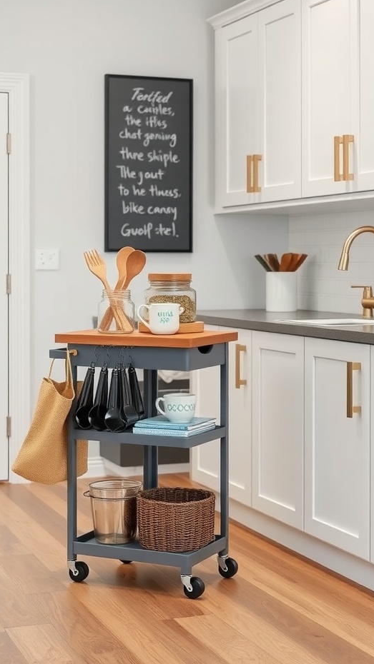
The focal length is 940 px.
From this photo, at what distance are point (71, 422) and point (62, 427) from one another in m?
0.05

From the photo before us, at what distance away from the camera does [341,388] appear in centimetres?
312

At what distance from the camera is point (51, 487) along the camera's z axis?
15.1ft

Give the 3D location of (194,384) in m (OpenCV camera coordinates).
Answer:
(0.03, 0.24, 4.31)

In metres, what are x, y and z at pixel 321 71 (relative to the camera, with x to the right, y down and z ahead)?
(0.55, -1.06, 3.81)

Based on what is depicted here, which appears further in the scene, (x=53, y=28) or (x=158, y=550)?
(x=53, y=28)

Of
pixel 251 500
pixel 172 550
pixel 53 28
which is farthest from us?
pixel 53 28

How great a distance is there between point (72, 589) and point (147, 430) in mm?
578

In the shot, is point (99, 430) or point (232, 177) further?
point (232, 177)

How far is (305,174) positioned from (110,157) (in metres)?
1.17

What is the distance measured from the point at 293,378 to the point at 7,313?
178 centimetres

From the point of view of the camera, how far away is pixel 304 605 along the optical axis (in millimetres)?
2903

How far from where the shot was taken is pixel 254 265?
16.6 ft

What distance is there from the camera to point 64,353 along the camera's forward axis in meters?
3.09

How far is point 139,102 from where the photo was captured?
15.5 feet

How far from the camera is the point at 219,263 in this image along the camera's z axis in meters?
4.99

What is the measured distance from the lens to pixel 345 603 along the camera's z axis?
115 inches

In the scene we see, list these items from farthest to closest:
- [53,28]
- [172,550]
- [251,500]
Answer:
[53,28], [251,500], [172,550]

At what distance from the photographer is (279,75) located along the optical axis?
163 inches

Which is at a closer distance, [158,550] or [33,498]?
[158,550]

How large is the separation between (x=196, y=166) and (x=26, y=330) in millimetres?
1230

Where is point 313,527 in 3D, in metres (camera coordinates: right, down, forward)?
(0.45, 0.69, 3.32)

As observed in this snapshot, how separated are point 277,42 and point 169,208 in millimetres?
1053
